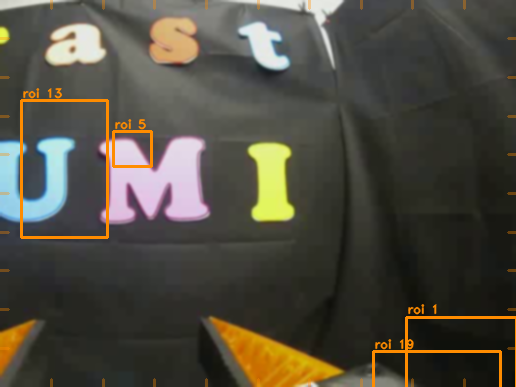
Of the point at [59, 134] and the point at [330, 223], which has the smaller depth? point at [59, 134]
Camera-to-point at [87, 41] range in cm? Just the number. 108.1
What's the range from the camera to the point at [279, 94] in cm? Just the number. 134.7
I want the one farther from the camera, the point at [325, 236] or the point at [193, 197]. point at [325, 236]
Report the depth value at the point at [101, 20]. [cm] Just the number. 112.6
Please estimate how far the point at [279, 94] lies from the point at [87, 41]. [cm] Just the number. 85.9
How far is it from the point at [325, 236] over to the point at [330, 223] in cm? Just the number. 6.2
